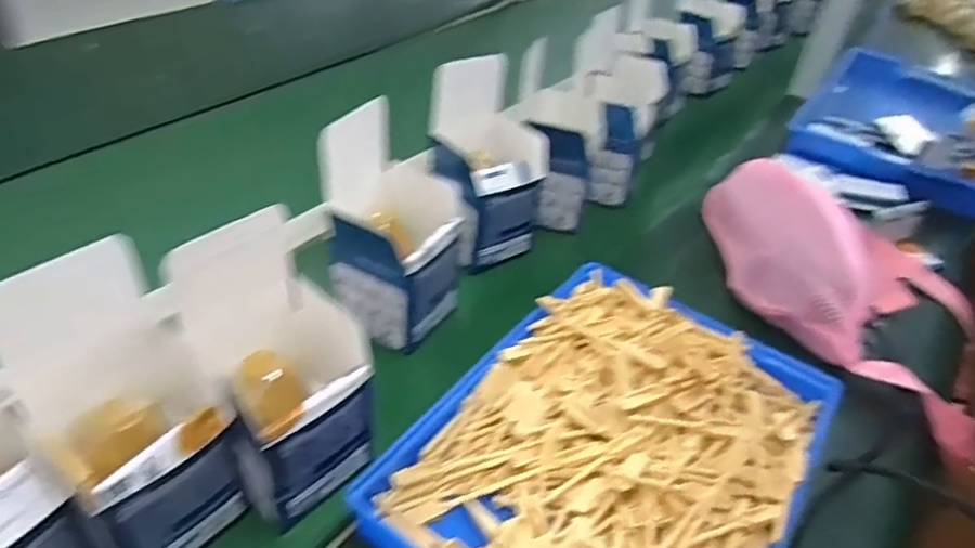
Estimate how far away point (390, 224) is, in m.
0.511
